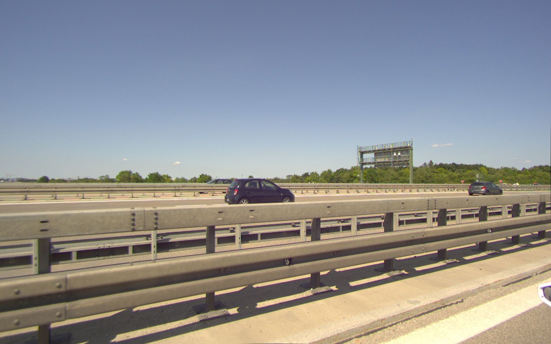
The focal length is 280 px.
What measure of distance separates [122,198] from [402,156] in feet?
201

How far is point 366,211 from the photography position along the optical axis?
368 centimetres

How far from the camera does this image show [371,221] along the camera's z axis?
6.69 metres

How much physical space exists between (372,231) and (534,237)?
148 inches

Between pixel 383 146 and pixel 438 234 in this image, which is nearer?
pixel 438 234

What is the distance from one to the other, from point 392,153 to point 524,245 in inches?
2566

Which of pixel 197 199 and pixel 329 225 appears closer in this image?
pixel 329 225

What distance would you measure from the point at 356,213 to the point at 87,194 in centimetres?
1977

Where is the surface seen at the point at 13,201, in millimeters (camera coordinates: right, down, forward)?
(-13377, 1360, 14305)

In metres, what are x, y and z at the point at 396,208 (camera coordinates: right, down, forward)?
(1.68, 0.46, 3.98)

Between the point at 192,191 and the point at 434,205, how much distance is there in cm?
1039

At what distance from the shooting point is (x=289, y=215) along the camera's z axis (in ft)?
10.0

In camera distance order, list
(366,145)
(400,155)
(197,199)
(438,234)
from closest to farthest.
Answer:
(438,234), (197,199), (400,155), (366,145)

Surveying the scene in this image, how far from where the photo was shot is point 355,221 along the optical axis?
619 cm

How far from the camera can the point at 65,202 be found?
14636mm

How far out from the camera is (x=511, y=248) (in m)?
5.57

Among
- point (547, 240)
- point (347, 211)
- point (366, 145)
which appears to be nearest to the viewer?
point (347, 211)

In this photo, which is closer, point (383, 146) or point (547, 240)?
point (547, 240)

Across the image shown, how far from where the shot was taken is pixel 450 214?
831 centimetres

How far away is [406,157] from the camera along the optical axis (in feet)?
206

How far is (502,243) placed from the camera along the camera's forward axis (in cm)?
590

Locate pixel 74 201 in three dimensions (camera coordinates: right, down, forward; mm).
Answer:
(-10873, 1415, 15148)

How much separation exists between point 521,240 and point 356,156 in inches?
2765
